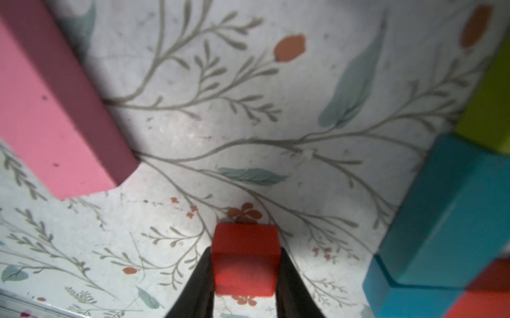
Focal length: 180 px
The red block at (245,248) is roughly 0.030 m across.
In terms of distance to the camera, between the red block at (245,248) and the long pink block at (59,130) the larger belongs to the red block.
